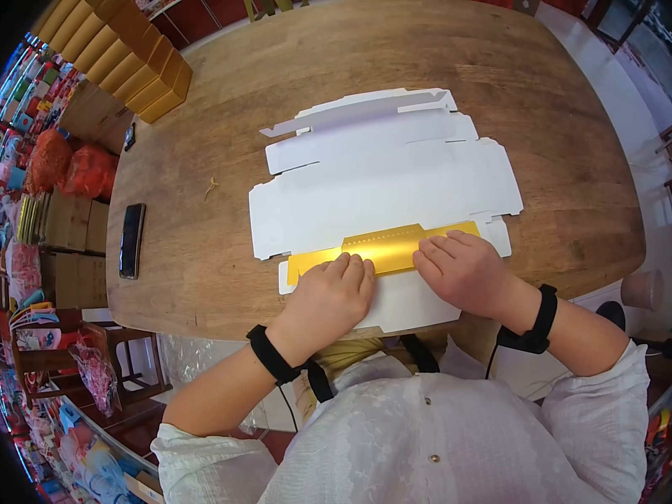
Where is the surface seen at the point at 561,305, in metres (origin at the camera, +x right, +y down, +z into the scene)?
(0.243, 0.058, 0.195)

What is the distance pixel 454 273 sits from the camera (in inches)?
9.23

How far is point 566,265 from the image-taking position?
0.285 m

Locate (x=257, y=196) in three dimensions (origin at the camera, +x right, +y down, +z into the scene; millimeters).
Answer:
(-120, -84, 373)

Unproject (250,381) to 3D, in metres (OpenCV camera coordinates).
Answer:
(-0.089, 0.131, 0.229)

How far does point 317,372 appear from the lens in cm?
42.5

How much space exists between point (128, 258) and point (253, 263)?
0.334m

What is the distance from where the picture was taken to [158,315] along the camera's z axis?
39.9 centimetres

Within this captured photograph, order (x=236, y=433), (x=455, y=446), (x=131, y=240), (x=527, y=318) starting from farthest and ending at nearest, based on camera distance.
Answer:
1. (x=236, y=433)
2. (x=131, y=240)
3. (x=527, y=318)
4. (x=455, y=446)

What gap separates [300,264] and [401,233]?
0.136 m

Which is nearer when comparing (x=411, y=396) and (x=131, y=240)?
(x=411, y=396)

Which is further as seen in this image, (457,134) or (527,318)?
(457,134)

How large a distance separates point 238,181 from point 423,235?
0.987 feet

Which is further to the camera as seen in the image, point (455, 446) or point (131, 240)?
point (131, 240)

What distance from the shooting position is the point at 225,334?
0.367 meters

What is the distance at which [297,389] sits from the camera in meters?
0.506

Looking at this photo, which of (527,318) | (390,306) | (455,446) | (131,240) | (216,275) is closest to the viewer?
(455,446)

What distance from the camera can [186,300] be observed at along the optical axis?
390mm

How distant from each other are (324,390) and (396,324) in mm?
166

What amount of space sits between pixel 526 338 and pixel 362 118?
0.362 meters

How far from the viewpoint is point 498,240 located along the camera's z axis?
0.300 meters

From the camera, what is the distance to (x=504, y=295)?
0.738 ft

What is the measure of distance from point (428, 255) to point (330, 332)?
135 millimetres
